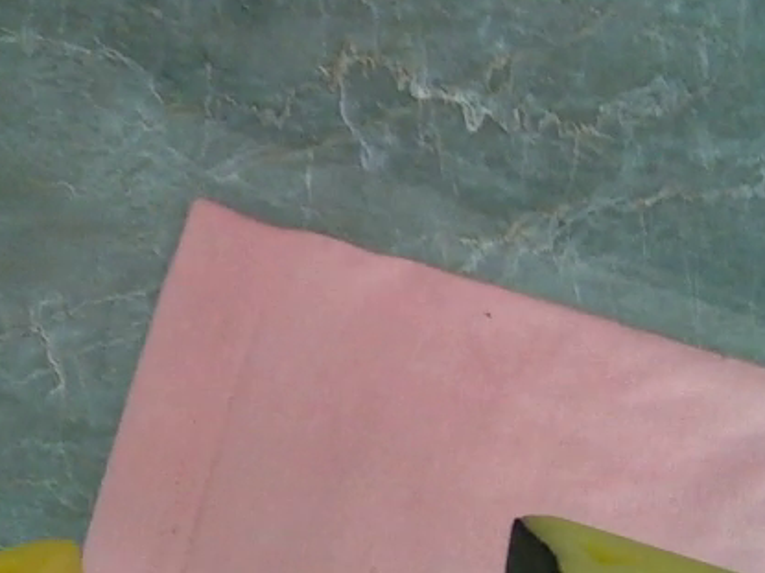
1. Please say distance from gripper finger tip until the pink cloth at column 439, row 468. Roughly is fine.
8cm.
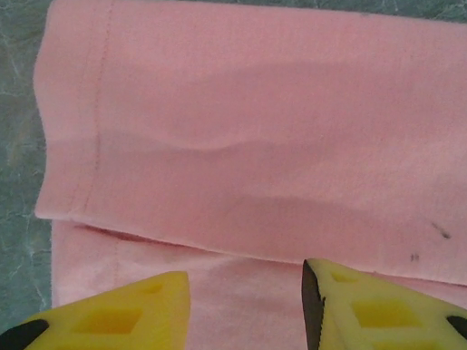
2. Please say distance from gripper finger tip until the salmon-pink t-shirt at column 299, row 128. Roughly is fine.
6cm.
